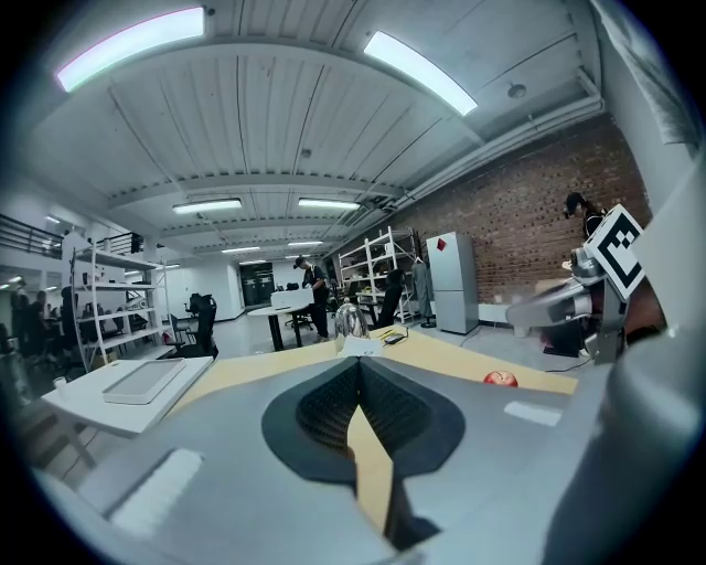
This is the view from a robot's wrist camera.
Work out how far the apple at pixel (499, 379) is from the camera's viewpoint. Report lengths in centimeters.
Somewhere near 24.8 centimeters.
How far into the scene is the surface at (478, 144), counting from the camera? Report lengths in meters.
1.638 meters or so.
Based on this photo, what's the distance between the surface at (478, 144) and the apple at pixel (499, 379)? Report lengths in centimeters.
288.0 centimeters
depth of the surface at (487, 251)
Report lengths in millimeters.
2187 millimeters, roughly.
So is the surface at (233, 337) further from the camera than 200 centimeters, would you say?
yes
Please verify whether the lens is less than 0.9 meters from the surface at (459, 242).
no
